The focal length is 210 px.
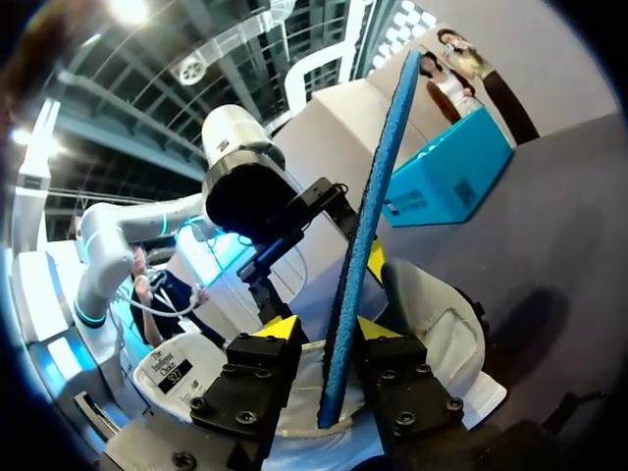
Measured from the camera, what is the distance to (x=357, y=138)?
1.544 m

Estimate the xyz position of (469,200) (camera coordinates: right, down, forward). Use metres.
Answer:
(0.263, -0.076, 0.312)

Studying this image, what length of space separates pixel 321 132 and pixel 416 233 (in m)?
1.526

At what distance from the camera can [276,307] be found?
177mm

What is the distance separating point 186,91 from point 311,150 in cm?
359.7

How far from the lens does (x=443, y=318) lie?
0.086 metres

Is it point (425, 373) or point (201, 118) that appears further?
point (201, 118)

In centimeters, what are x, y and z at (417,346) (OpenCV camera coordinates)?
(3.7, 4.4, 7.2)

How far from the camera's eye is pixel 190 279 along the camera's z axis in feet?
6.222

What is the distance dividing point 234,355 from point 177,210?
0.593 metres

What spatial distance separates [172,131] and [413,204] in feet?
16.906

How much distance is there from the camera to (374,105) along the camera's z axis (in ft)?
5.498

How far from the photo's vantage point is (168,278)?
3.151 feet

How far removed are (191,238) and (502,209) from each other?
216.0 cm

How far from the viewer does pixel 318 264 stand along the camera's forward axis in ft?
6.681

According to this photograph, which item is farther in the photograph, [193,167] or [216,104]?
[193,167]

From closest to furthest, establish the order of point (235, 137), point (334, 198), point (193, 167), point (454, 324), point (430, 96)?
point (454, 324), point (334, 198), point (235, 137), point (430, 96), point (193, 167)

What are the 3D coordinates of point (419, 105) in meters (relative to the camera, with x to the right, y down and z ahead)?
(0.925, -1.372, 1.601)

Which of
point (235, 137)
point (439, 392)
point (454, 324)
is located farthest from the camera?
point (235, 137)

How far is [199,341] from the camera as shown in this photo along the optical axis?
0.127 metres

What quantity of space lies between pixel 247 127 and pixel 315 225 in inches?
67.98

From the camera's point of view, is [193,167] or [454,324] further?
[193,167]

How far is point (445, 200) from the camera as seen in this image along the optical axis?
0.328 meters
